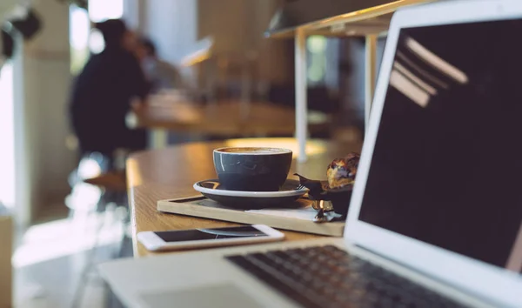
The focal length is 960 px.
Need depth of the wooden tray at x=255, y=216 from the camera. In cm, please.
Around 107.7 centimetres.
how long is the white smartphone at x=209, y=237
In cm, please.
Around 14.8 centimetres.
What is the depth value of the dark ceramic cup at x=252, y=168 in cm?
Around 111.8 centimetres.
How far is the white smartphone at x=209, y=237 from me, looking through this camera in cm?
Around 100.5 centimetres.
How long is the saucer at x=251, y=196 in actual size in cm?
Around 13.1 centimetres.
